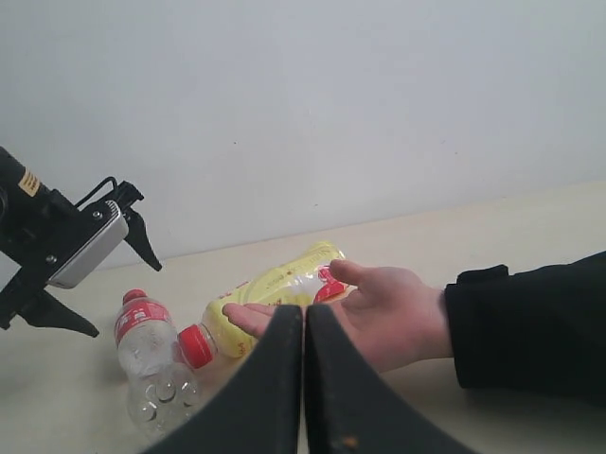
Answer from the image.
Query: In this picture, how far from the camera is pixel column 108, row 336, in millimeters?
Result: About 573 millimeters.
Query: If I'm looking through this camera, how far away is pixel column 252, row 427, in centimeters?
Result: It's 6.6 centimeters away.
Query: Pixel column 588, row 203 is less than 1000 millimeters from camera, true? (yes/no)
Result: yes
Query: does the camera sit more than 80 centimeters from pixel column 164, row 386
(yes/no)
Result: no
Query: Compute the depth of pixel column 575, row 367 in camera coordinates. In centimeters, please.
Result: I'd estimate 26.5 centimeters.
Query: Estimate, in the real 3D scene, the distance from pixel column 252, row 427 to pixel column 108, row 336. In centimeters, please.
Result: It comes to 57.0 centimeters.
